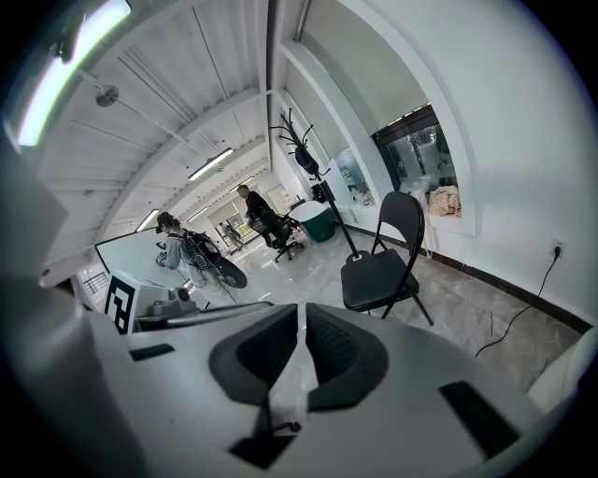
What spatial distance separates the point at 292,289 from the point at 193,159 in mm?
3383

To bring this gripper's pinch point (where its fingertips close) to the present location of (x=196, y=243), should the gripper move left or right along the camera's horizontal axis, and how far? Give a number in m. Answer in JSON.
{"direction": "left", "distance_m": 1.028}

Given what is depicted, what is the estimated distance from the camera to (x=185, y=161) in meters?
2.329

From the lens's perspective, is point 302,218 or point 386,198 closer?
point 386,198

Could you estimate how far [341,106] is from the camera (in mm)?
1026

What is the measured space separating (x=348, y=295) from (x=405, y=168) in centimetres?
134.1

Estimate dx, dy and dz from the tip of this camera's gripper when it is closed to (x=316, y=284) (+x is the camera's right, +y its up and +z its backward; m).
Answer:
(0.171, -0.533, -1.521)

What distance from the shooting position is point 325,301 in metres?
1.313

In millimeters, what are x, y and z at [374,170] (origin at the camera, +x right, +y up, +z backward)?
(692, 626, -1214)

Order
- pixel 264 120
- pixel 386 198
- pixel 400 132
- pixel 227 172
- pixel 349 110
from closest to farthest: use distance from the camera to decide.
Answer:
pixel 386 198
pixel 400 132
pixel 349 110
pixel 264 120
pixel 227 172

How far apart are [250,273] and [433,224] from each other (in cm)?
329.4

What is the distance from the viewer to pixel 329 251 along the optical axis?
215.5cm

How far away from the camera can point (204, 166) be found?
2.554 metres

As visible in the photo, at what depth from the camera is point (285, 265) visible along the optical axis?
8.331ft

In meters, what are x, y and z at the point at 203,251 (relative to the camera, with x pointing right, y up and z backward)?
(-0.980, -0.163, -1.227)

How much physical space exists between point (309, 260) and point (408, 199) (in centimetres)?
187.1

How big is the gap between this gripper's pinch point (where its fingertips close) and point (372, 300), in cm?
68.1

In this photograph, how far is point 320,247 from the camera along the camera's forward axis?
2.436 metres

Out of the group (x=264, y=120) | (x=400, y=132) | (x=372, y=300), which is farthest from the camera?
(x=264, y=120)

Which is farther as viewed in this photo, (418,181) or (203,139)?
(203,139)

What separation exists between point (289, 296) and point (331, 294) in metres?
0.592

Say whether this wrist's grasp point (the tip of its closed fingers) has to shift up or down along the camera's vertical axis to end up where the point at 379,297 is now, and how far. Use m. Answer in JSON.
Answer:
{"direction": "down", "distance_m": 0.254}

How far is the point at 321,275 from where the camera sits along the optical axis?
171.2cm

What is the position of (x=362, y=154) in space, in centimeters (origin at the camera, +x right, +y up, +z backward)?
(55.4, 75.3, -116.0)

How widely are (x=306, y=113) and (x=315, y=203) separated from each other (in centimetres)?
179.7

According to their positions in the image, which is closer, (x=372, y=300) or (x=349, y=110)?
(x=372, y=300)

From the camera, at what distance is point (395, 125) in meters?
0.869
